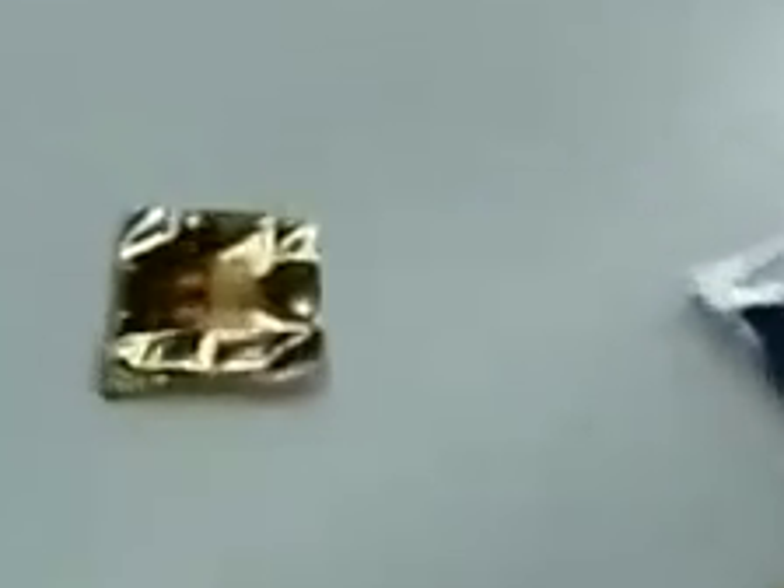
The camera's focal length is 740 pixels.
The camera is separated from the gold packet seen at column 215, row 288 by 21.7 cm.
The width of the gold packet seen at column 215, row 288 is 6.1 cm.
